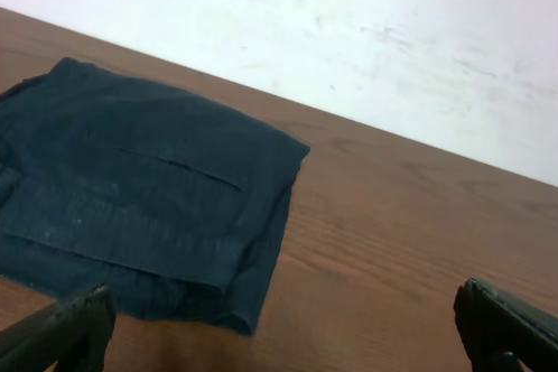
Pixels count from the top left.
TCP lateral offset to the black garment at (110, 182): left 131 millimetres
the black garment forward distance from tips along the gripper's pointing direction: 169 millimetres
